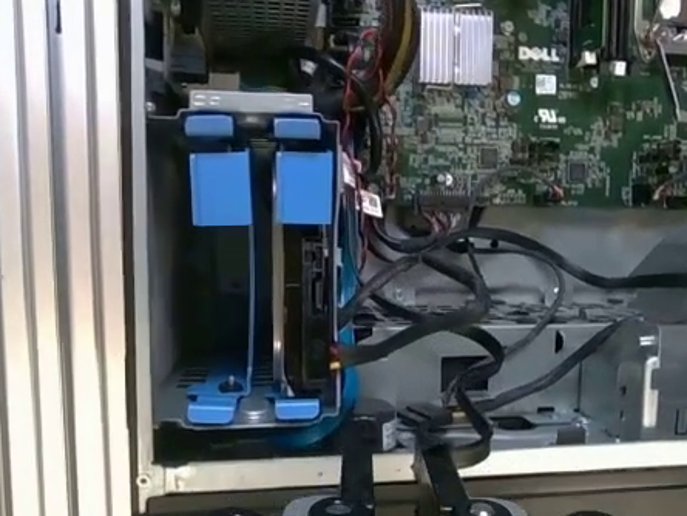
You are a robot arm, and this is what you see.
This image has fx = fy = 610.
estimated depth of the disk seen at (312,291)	9in
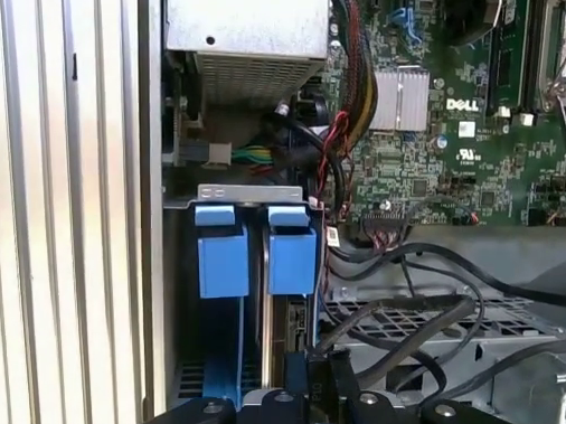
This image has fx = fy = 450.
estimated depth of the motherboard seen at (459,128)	13in
